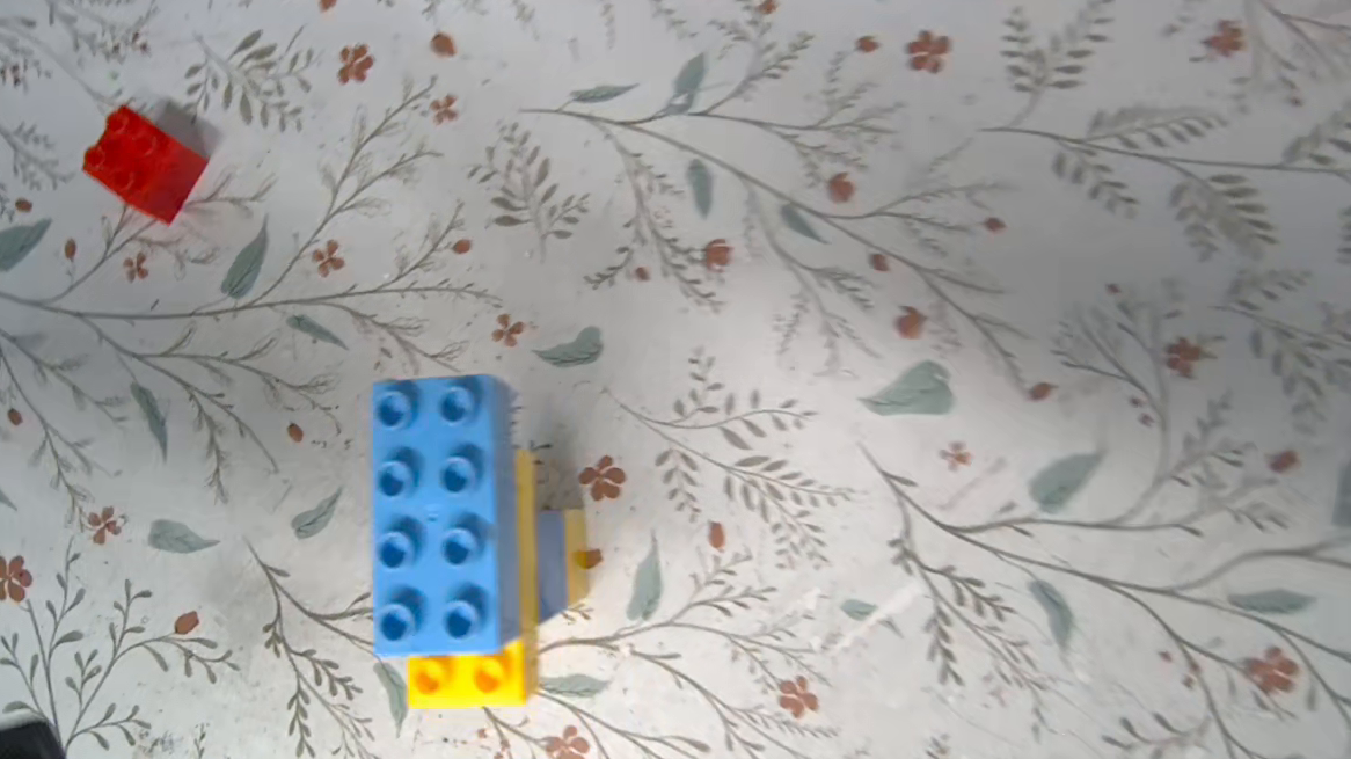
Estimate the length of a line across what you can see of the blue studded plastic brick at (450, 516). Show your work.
Real size ≈ 3.5 cm
Opposite edges: (374, 518), (516, 515)
Apparent size = √((516 − 374)² + (518 − 515)²) = 142 px
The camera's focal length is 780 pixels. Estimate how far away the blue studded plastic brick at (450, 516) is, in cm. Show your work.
Depth = focal length × real size ÷ apparent size = 780 × 3.5 ÷ 142 = 19.2 cm
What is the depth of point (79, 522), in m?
0.328
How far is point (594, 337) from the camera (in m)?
0.312
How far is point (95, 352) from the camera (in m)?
0.335
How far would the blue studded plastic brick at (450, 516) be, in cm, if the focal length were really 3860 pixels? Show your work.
Depth = focal length × real size ÷ apparent size = 3860 × 3.5 ÷ 142 = 95.1 cm
